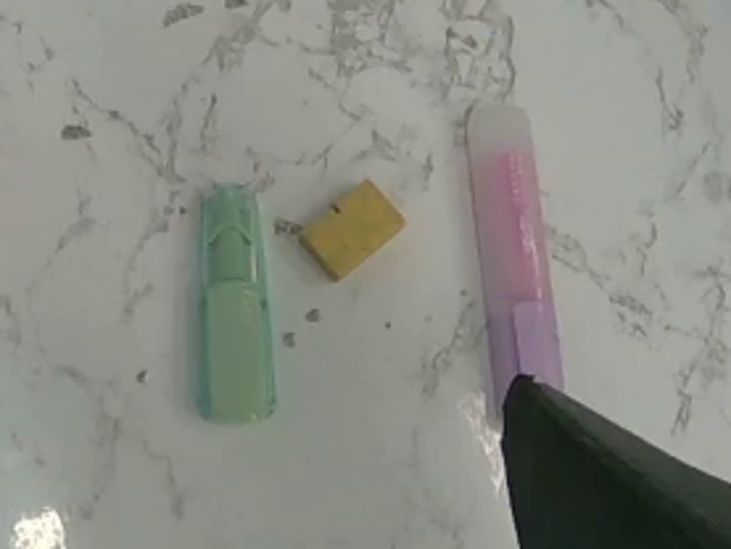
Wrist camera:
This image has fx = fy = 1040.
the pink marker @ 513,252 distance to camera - 39.2 centimeters
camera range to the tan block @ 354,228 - 37.2 centimeters
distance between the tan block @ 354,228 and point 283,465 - 8.8 centimeters
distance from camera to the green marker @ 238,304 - 35.9 centimeters
